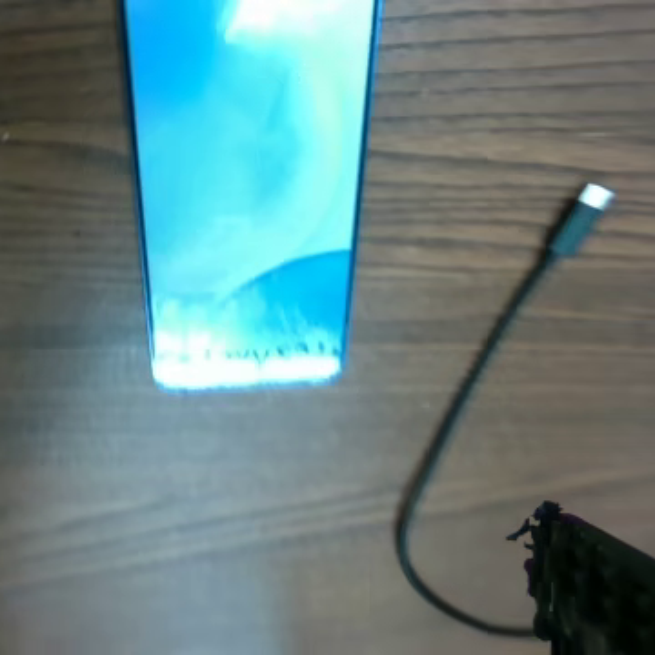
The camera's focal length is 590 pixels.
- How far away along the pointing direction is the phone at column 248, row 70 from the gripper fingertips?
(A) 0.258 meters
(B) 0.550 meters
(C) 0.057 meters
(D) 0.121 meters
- D
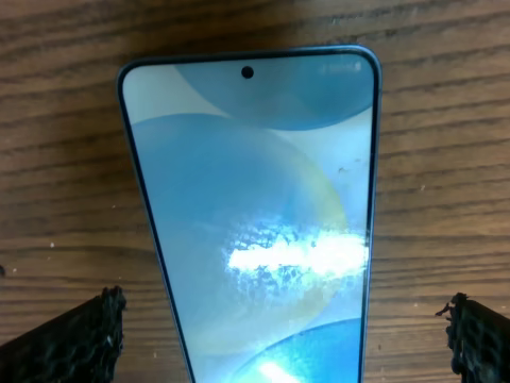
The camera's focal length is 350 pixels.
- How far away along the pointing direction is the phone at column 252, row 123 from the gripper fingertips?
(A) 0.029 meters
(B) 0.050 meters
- A
